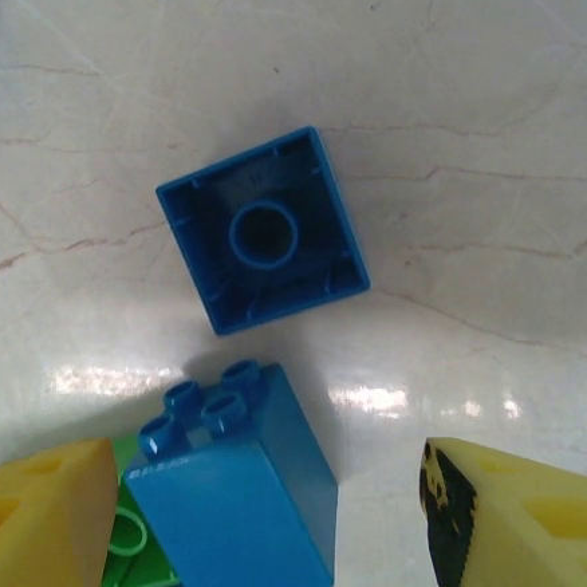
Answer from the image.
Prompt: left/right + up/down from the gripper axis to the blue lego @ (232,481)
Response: 0.7 cm to the left, 1.1 cm down

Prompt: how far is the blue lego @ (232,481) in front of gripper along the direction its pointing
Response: 0.6 cm

